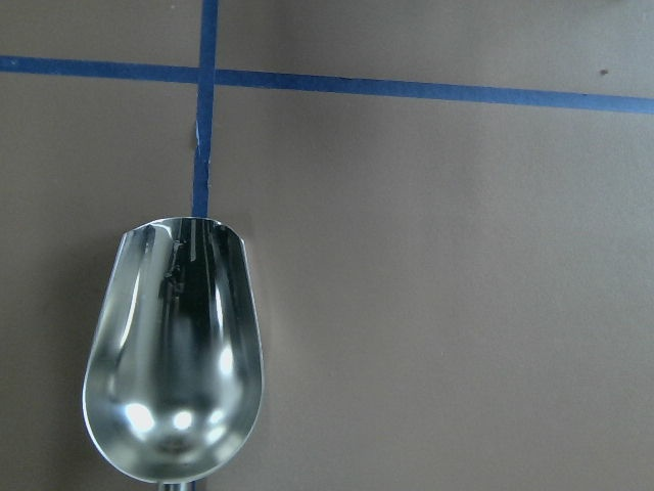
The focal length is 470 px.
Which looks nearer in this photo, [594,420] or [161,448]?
[161,448]

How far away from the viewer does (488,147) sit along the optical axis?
312mm

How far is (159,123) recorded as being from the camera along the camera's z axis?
298 mm

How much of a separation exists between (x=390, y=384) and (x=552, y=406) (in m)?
0.11

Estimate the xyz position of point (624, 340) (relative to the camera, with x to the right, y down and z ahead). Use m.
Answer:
(0.202, 0.065, 0.320)

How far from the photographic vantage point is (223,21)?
30.0 centimetres

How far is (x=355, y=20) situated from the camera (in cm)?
30.5

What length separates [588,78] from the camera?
0.32m

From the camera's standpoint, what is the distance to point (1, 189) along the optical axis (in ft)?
0.96

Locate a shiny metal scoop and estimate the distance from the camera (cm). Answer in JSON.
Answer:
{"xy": [174, 358], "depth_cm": 27.5}

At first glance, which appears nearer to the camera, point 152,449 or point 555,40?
point 152,449

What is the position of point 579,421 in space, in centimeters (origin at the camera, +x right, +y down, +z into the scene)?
(17.0, 12.0, 31.9)

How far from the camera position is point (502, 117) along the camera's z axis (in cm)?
31.2

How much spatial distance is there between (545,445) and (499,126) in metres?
0.22

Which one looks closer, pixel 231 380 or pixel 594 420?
pixel 231 380

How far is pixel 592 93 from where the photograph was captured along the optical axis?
31.6cm

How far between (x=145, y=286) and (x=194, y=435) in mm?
90

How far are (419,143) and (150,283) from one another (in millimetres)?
189
